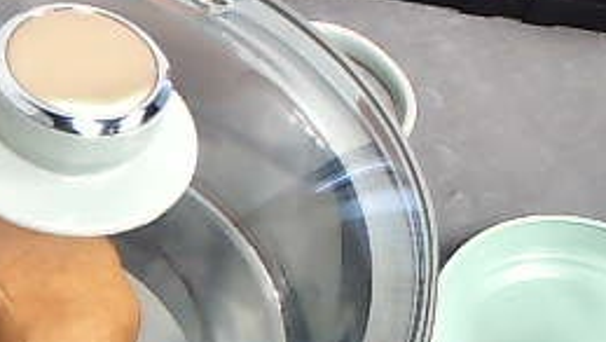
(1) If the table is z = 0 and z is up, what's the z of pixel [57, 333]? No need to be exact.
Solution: 10 cm
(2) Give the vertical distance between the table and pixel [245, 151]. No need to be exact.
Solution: 9 cm
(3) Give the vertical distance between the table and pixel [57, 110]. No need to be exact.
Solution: 20 cm
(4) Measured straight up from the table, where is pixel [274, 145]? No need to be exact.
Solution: 11 cm
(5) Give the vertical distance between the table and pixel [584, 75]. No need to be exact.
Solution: 0 cm
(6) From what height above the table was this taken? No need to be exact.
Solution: 41 cm
